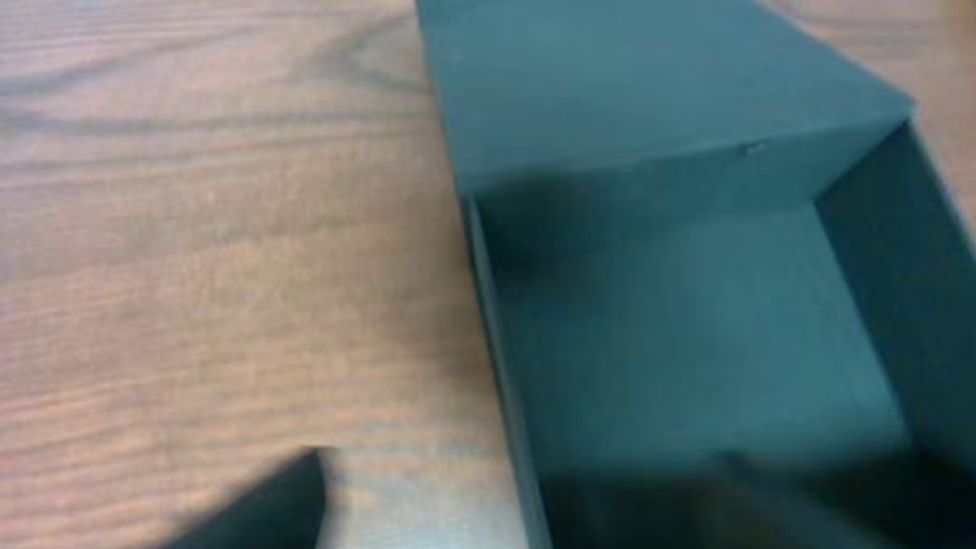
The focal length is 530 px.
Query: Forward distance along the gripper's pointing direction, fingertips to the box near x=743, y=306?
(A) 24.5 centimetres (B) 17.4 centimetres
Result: (B) 17.4 centimetres
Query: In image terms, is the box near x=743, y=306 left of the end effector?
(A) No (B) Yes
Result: (A) No
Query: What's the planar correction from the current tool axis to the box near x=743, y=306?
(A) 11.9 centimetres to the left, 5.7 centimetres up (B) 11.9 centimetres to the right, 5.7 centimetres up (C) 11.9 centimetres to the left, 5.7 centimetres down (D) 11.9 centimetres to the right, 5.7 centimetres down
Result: (D) 11.9 centimetres to the right, 5.7 centimetres down
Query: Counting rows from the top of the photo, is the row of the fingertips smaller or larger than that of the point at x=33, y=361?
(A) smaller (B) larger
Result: (B) larger
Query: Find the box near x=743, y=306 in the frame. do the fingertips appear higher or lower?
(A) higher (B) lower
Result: (B) lower
